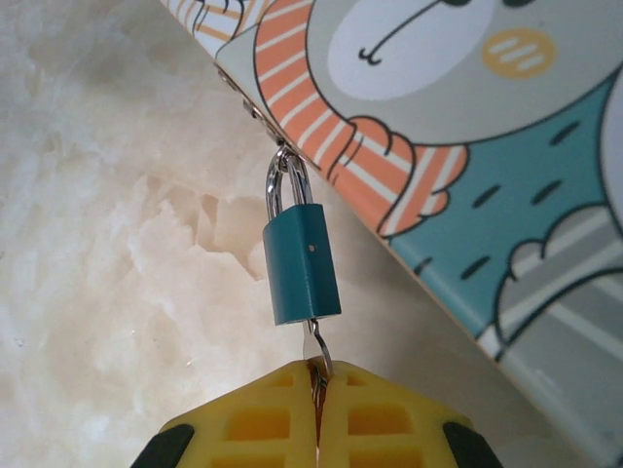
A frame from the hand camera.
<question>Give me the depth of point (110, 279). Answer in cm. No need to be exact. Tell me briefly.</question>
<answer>Somewhere near 17cm.</answer>
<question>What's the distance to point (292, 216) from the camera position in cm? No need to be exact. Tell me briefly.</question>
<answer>8cm.</answer>
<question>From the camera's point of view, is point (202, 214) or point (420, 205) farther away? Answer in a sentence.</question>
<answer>Point (202, 214) is more distant.</answer>
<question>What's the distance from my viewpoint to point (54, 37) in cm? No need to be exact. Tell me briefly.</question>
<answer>About 25cm from the camera.</answer>
